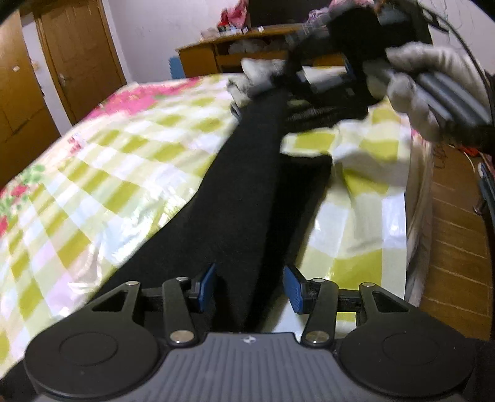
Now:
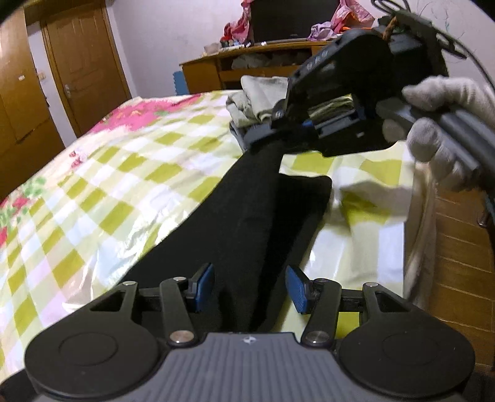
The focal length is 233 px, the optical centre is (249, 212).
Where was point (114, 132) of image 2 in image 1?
[113, 117]
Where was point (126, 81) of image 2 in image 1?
[122, 68]
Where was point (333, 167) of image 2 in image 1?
[334, 145]
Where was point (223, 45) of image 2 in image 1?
[219, 30]
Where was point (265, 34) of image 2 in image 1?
[262, 19]
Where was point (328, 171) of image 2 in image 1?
[328, 149]
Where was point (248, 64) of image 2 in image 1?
[245, 49]
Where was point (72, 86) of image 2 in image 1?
[66, 74]
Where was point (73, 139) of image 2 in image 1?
[69, 127]
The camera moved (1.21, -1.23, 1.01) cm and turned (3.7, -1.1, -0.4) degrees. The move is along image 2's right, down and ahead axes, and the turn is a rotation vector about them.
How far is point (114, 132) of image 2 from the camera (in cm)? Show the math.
In image 1: (113, 117)
Lens distortion: too large to triangulate
Estimated depth ≈ 69.8 cm
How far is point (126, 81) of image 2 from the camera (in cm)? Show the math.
In image 1: (122, 68)
Lens distortion: too large to triangulate
Estimated depth ≈ 241.6 cm
